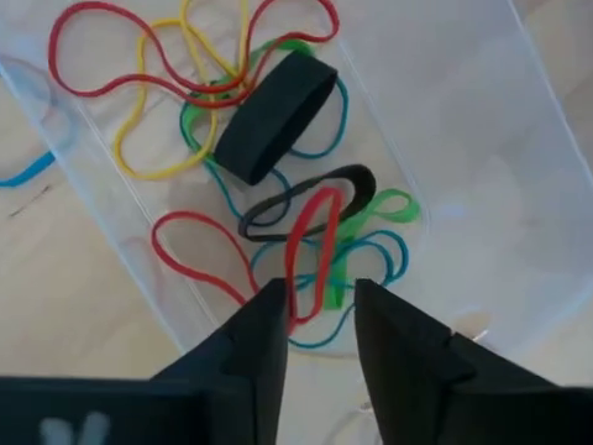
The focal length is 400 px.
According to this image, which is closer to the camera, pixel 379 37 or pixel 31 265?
pixel 31 265

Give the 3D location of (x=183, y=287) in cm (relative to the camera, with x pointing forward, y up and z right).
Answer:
(17.6, -2.9, -5.1)

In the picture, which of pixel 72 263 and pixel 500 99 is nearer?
pixel 72 263

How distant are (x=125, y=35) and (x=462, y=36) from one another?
0.538 feet

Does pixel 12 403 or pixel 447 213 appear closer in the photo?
pixel 12 403

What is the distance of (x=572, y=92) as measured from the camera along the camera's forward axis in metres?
0.227

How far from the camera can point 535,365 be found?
0.742 feet

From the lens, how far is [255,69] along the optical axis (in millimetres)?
174

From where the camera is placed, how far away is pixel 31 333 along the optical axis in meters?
0.161

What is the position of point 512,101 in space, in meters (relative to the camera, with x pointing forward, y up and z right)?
(0.218, 0.064, 0.113)

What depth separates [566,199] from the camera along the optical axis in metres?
0.228

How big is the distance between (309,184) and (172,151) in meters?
0.062

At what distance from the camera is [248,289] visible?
0.597ft

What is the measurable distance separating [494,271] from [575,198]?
6.4cm

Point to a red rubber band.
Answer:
(313, 247)

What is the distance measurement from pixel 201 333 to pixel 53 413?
14.9 cm

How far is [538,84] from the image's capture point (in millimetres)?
222

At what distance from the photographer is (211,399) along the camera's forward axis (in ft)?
0.118
